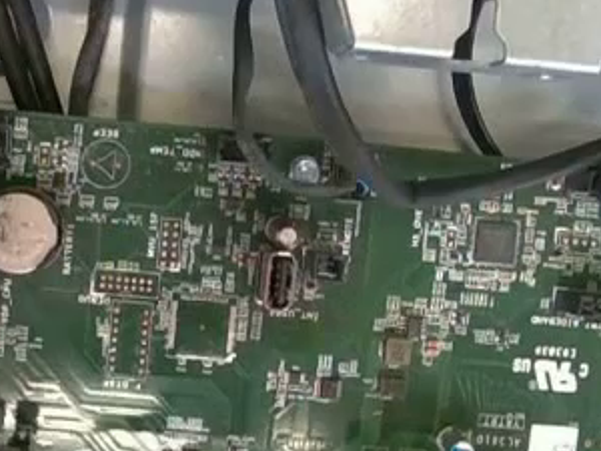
Depth estimate for the surface at (471, 135), please. Roughly is fine. Answer: 222 mm
Find the distance between the surface at (593, 271) and the camera. Roughly is fine. Answer: 226 mm
Checking: how far is the surface at (599, 247) from my camera right now? Roughly is fine. Answer: 225 mm
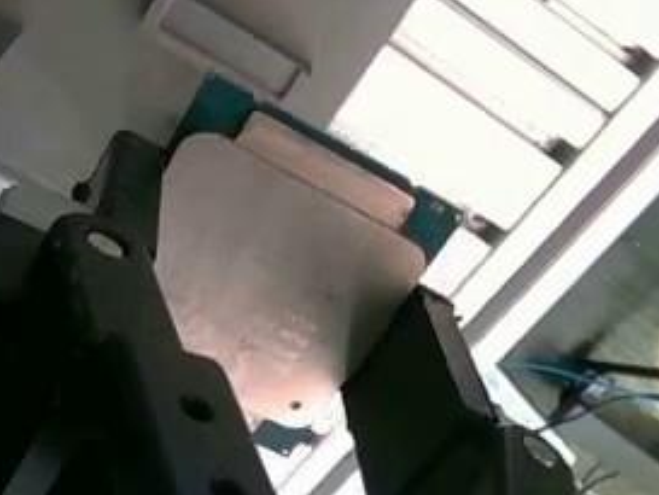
Depth estimate for the surface at (30, 252), please. Roughly is fine. Answer: 110 mm
Find the distance between the surface at (643, 85) and the camera. Roughly is fine. Answer: 356 mm
Checking: how far is the surface at (131, 95) from my camera right now? Roughly is fine. Answer: 335 mm
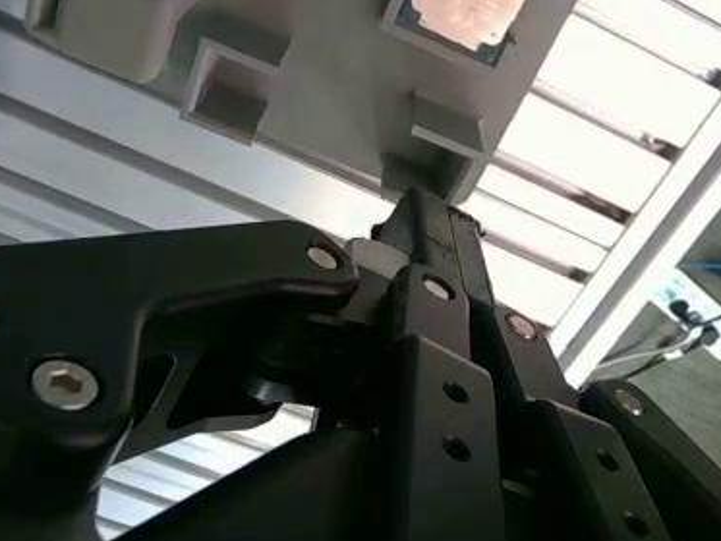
Depth estimate for the surface at (161, 414), please. Roughly is fine. Answer: 99 mm
Find the distance between the surface at (366, 43) and the camera. Roughly is fine. Answer: 343 mm
Checking: how far is the surface at (171, 398) from my camera right now? Roughly is fine. Answer: 99 mm
